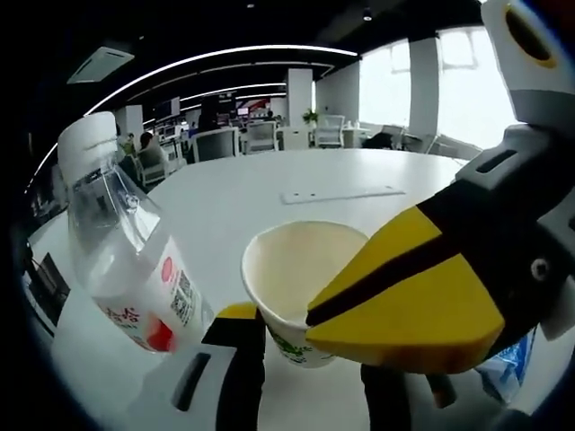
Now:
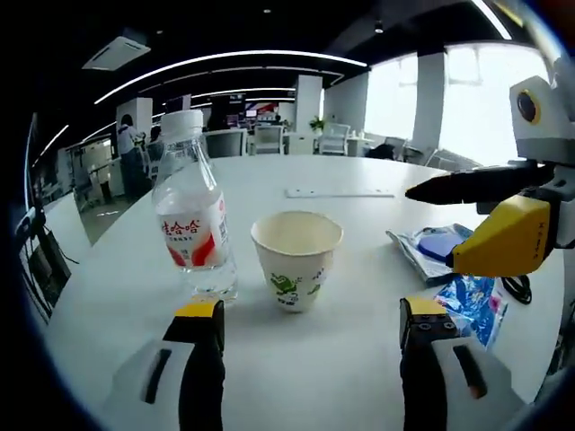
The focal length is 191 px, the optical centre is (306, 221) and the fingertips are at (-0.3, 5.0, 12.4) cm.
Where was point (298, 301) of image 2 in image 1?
[307, 362]
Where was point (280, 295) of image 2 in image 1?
[286, 352]
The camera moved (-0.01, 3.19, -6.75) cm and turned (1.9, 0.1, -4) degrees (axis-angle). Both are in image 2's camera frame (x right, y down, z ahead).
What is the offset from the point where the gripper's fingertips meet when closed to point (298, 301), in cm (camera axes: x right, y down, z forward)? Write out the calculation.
Same point in image 1: (307, 362)
Lens distortion: too large to triangulate
Depth ≈ 16.1 cm
Right of the camera ≈ -0.7 cm
Down from the camera ≈ 7.2 cm
From the fingertips = (right, down, depth) − fingertips = (-0.7, 7.2, 16.1) − (-0.3, 5.0, 12.4) = (-0.4, 2.2, 3.7) cm
Would the fingertips close on that exact spot? no
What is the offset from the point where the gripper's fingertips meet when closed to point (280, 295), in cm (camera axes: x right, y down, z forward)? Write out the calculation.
Same point in image 1: (286, 352)
Lens distortion: too large to triangulate
Depth ≈ 16.0 cm
Right of the camera ≈ -2.3 cm
Down from the camera ≈ 6.6 cm
From the fingertips = (right, down, depth) − fingertips = (-2.3, 6.6, 16.0) − (-0.3, 5.0, 12.4) = (-2.0, 1.6, 3.6) cm
Would the fingertips close on that exact spot? no
